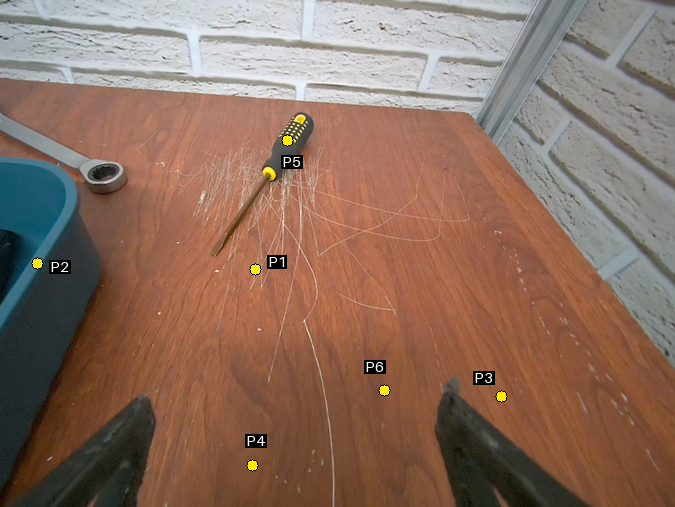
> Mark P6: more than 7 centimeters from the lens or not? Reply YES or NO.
YES
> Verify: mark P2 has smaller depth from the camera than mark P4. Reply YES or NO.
YES
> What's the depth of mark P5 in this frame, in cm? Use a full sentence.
Mark P5 appears at a camera distance of 27.5 centimeters.
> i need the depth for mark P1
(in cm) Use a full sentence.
Mark P1 sits 20.2 centimeters from the camera.
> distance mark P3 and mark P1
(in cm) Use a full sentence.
A straight line from mark P3 to mark P1 would be 17.3 centimeters long.
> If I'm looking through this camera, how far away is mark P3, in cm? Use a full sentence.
Mark P3 is at a depth of 18.4 centimeters.
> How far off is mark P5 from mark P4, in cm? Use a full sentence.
The direct distance between mark P4 and mark P5 works out to 24.4 centimeters.
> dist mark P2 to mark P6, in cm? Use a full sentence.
As the crow flies, mark P2 to mark P6 is 17.9 centimeters.
